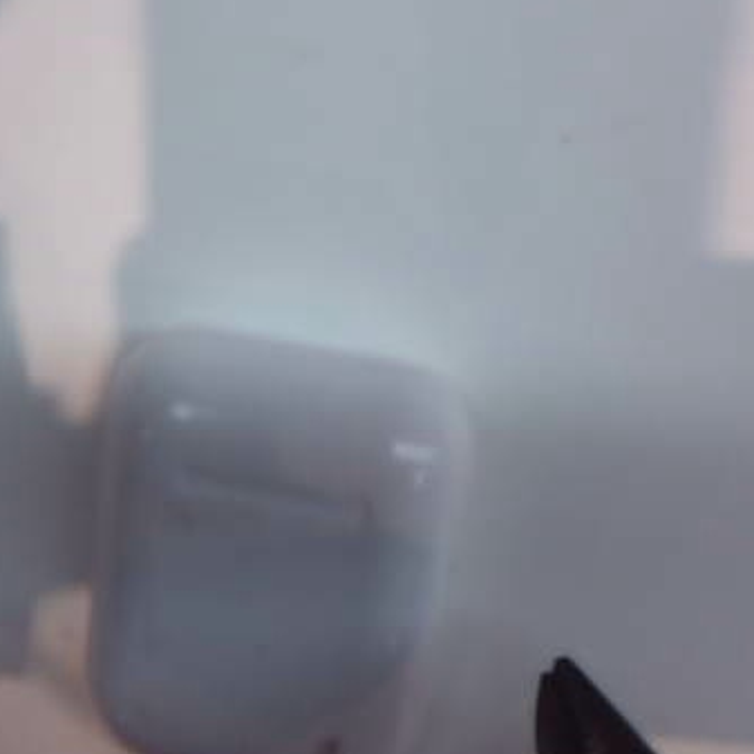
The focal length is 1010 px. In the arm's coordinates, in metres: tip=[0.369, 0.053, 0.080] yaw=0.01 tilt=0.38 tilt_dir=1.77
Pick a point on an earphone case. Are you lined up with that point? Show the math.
Earphone case: at (274, 551)
Spot straight below the gripper: (266, 567)
Error right in the picture ≈ 0.000 m
Error up in the picture ≈ 0.002 m
Picture right, in the arm's axes = (cos(yaw), sin(yaw)) = (cos(0.01), sin(0.01)) = (1.000, 0.010)
Picture up, in the arm's axes = (-sin(yaw), cos(yaw)) = (-0.010, 1.000)
Move = error right × picture right + error up × picture up = 0.000 × (1.000, 0.010) + 0.002 × (-0.010, 1.000) = (0.000, 0.002) m
Goal = tip + move = (0.369, 0.053) + (0.000, 0.002) = (0.369, 0.055) m
Length of the move = √(0.000² + 0.002²) = 0.002 m
Lined up (within 0.02 m)? 0.002 < 0.02, so yes
